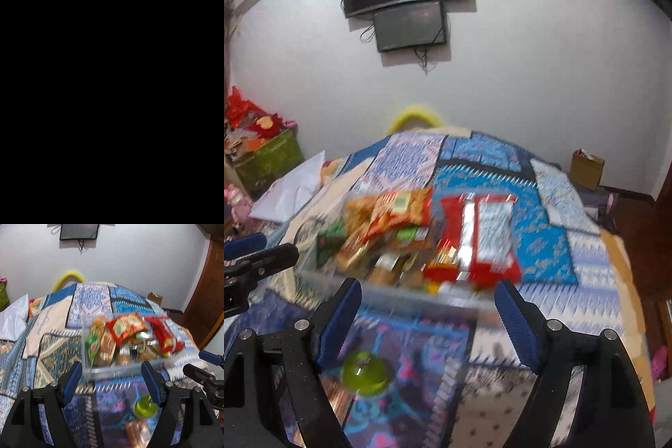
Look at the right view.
1. Is the cardboard box at [586, 169] farther from the camera than the orange-red cracker bag at [395, 214], or is it the other way around?
cardboard box
2. What's the camera depth reading for the red-and-silver snack bag at [478, 237] in cm? A rough figure will do. Just the number.
20
3. Point [413, 99]: less than 76 cm from camera? Reply YES or NO.
NO
4. camera to the green jelly cup at [366, 376] distance pls
Give it in cm. A rough figure will do. Just the number.
15
5. I need the actual distance from the orange-red cracker bag at [395, 214] to the red-and-silver snack bag at [478, 237], not the on-screen one. Give it in cm. A rough figure will do. Just the number.
10
6. I want to know how far point [448, 110] is from the camera. Give it in cm. A rough figure will do. Just the number.
117
7. Give me the direct distance from the cardboard box at [586, 169] to the green jelly cup at [366, 376]. Give it in cm. A rough figure will do. Just the number.
131
8. Given point [555, 234] and point [508, 131], return the one closer to the camera.
point [555, 234]
